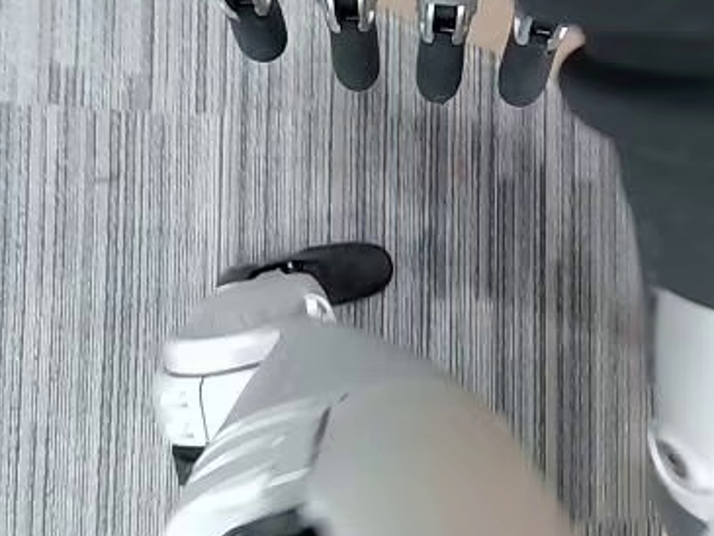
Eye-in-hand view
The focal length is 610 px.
Input: Checking: how far is the point at (306, 173) from my camera right now?
A. 908 millimetres
B. 1855 millimetres
C. 1297 millimetres
D. 635 millimetres
Output: D
Input: What distance is the point at (683, 339) from the camera at?
A. 73 millimetres
B. 7 millimetres
C. 15 millimetres
D. 33 millimetres
Output: A
Input: Looking at this photo, would you say the point at (668, 403) is nearer to the camera than the point at (110, 87)?
A. Yes
B. No
Output: A
Input: Camera-to-point at (583, 290) range?
A. 324 millimetres
B. 682 millimetres
C. 3034 millimetres
D. 1439 millimetres
Output: B
Input: How far away does the point at (149, 333) sit from the point where this was shot?
A. 145 millimetres
B. 298 millimetres
C. 614 millimetres
D. 1265 millimetres
Output: C
